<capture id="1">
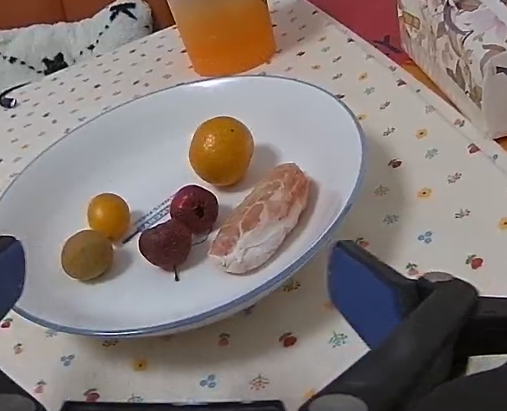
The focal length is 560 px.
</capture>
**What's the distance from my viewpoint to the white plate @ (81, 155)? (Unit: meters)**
0.354 meters.

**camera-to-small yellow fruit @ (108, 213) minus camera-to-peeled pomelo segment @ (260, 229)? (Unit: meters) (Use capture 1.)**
0.044 meters.

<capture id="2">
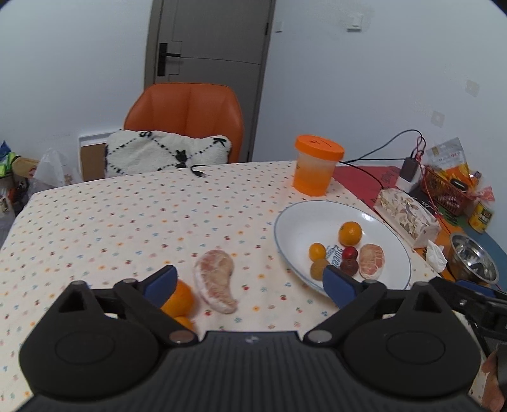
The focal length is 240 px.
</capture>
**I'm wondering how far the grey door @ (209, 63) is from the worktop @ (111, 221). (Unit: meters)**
1.529 meters.

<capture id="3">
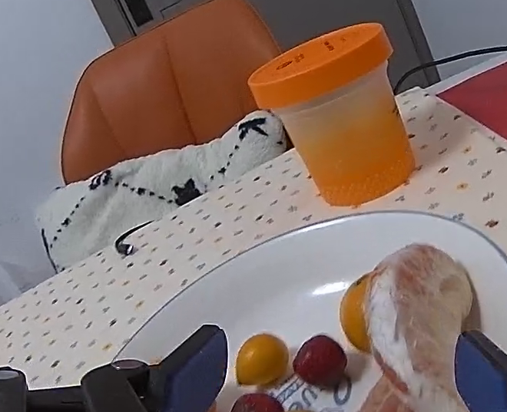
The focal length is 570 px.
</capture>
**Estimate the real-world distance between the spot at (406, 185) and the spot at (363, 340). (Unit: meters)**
0.183 meters.

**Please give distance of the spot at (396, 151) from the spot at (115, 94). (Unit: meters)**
0.739 meters.

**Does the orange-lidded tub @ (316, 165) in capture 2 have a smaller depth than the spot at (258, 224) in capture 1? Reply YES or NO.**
NO.

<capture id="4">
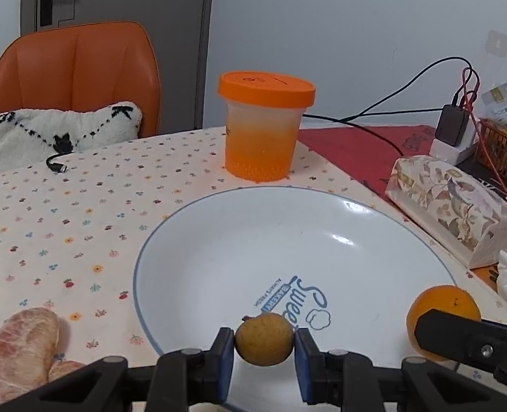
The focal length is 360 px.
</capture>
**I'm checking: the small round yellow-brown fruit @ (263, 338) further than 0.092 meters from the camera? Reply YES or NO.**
YES.

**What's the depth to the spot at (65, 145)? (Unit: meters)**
0.692 meters.

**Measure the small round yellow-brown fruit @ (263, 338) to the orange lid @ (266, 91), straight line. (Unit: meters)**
0.257 meters.

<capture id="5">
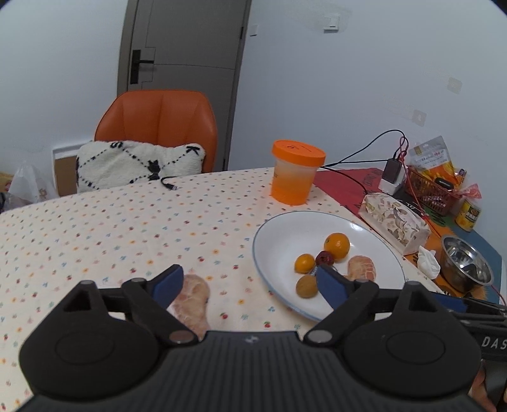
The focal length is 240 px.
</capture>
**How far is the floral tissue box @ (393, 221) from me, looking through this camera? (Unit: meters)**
0.376 meters.

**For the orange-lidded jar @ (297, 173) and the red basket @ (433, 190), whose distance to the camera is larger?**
The red basket.

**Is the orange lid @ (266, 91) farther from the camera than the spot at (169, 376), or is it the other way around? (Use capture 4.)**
The orange lid @ (266, 91).

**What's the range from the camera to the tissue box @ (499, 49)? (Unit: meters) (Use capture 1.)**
0.276 meters.

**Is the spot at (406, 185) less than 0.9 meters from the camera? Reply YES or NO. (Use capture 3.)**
YES.

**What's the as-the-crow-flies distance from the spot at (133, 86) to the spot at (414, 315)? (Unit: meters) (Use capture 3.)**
0.897 meters.

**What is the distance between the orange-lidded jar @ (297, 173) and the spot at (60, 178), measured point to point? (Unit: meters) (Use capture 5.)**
1.552 meters.

